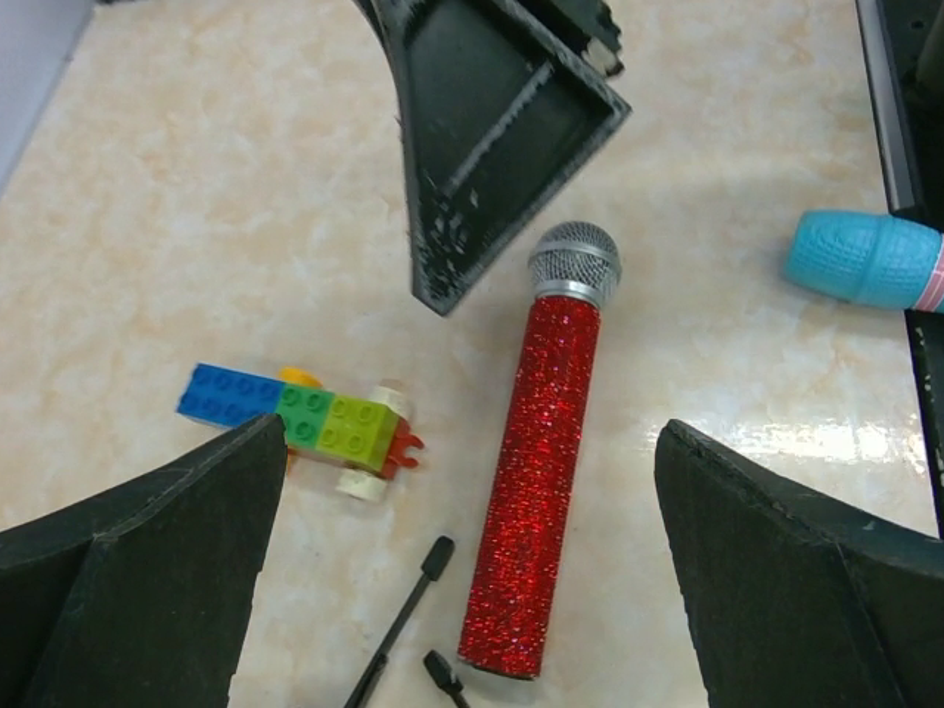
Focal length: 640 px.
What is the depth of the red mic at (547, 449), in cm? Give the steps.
Physical size ≈ 3.6 cm
Endpoints: (503, 441), (575, 455)
Size in pixels = √((575 − 503)² + (455 − 441)²) = 73 px
Distance from the camera = focal length × physical size ÷ size in pixels = 640 × 3.6 ÷ 73 = 31.6 cm
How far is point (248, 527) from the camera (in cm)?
12.8
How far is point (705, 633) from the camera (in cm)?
11.6
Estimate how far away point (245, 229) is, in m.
0.48
